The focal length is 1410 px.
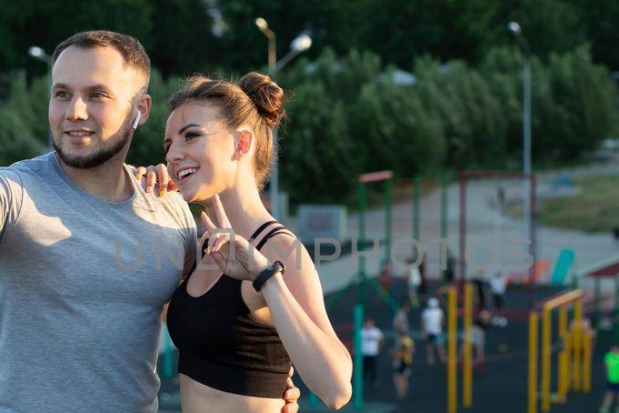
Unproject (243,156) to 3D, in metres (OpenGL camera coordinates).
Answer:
(-0.21, 0.16, -4.43)

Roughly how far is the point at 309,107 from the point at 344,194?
3.62 meters

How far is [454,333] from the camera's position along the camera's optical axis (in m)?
24.5

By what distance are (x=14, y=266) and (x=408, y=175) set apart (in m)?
54.0

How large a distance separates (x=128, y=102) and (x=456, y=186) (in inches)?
2288

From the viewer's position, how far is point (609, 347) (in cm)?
3090

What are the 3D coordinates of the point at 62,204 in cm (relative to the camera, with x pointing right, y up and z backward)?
(-71, 1, -408)

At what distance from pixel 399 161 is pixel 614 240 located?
1234 centimetres

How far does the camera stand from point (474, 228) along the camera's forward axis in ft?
164

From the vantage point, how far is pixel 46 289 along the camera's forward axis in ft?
13.2

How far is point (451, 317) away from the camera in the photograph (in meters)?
26.1

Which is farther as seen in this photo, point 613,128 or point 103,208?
point 613,128

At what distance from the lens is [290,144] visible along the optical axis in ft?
176

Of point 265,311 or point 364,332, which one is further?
point 364,332

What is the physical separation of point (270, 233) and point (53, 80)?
787 mm

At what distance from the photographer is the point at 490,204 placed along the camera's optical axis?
5604 cm

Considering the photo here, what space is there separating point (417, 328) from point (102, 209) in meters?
28.8

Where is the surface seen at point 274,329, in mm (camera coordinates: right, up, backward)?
(-103, -368, -4199)

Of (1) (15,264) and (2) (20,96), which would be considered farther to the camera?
(2) (20,96)

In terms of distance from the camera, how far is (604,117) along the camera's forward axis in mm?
66737

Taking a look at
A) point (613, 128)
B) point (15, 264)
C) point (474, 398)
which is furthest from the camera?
point (613, 128)

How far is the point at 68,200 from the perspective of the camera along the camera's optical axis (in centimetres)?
411

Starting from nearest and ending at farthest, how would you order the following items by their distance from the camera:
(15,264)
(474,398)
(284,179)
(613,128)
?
1. (15,264)
2. (474,398)
3. (284,179)
4. (613,128)
